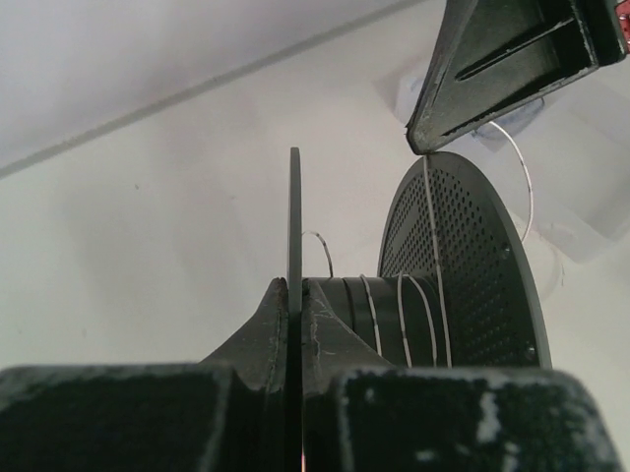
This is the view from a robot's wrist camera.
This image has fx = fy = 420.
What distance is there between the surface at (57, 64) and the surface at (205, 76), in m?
Around 0.189 m
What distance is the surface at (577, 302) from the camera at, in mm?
Around 446 mm
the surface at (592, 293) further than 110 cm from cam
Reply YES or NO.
NO
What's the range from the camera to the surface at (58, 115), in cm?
Around 53.9 cm
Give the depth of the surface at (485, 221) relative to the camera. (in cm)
Around 14.6 cm
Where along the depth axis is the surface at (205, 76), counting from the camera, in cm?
Around 60.3 cm
